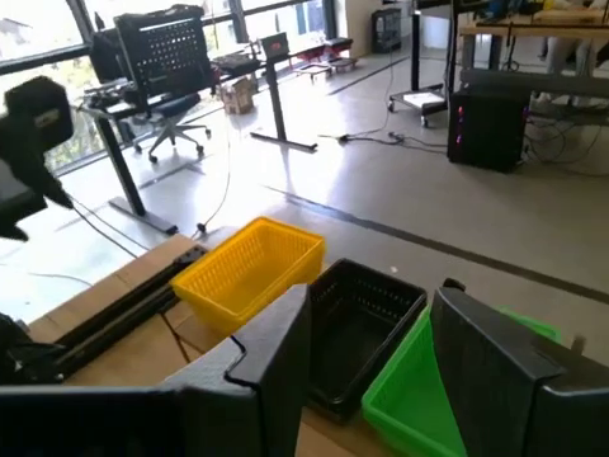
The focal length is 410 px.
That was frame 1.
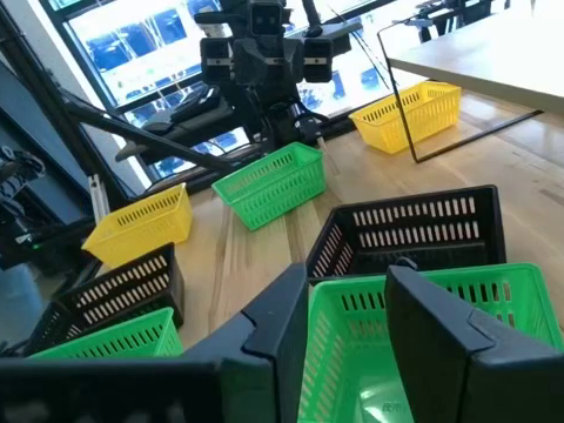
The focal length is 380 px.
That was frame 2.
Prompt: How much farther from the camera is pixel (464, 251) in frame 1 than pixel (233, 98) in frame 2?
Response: 0.93 m

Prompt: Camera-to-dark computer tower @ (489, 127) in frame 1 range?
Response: 2.61 m

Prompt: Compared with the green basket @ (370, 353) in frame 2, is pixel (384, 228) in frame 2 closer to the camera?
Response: no

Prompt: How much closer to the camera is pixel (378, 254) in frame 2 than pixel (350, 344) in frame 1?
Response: 0.06 m

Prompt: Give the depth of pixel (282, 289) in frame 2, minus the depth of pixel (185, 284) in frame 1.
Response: -0.43 m

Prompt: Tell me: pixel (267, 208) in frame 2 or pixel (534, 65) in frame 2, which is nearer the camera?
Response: pixel (534, 65) in frame 2

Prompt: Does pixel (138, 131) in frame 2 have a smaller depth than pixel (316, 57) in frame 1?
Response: yes

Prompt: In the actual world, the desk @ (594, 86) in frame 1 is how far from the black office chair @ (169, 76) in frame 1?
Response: 2.49 m

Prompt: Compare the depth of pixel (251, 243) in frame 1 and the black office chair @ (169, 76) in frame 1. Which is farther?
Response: the black office chair @ (169, 76) in frame 1

